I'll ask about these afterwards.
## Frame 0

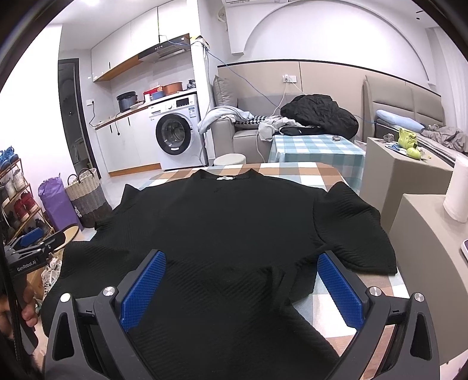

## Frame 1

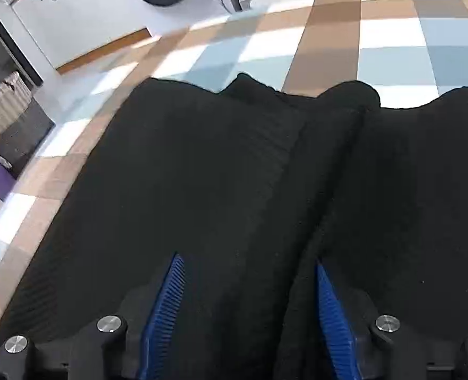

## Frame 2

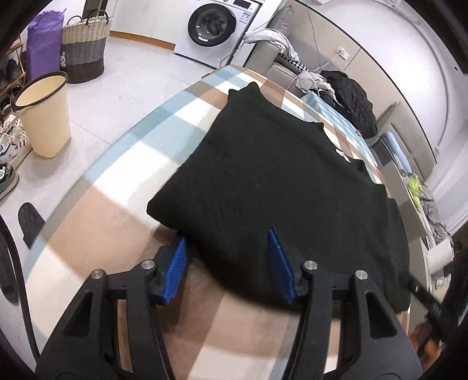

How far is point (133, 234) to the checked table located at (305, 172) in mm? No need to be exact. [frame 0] Estimated: 541 millimetres.
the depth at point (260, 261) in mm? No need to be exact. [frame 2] Somewhere near 127 millimetres.
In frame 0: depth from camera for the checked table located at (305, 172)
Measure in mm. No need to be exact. It's about 575 millimetres away.
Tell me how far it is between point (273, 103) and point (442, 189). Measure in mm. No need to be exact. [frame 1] They're about 140 millimetres apart.
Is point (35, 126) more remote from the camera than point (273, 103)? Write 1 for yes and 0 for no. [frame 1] 1
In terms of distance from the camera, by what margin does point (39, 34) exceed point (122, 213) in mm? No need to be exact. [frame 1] 2214 millimetres, approximately.
